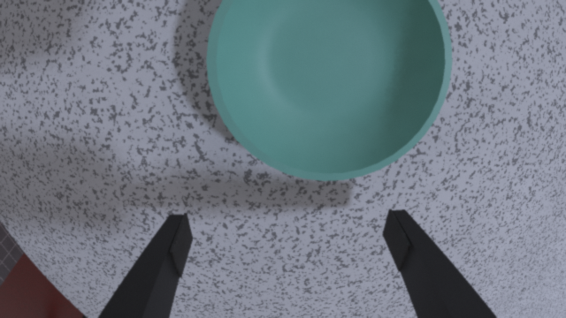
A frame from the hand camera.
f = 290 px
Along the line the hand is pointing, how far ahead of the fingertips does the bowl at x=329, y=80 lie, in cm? 1.6 cm
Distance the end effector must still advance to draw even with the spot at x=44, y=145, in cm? 1.9 cm
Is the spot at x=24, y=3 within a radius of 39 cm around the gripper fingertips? Yes
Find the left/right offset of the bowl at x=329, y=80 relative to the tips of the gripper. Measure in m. 0.015 m to the right
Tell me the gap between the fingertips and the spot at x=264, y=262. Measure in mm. 49 mm
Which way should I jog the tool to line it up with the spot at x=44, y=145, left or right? Left
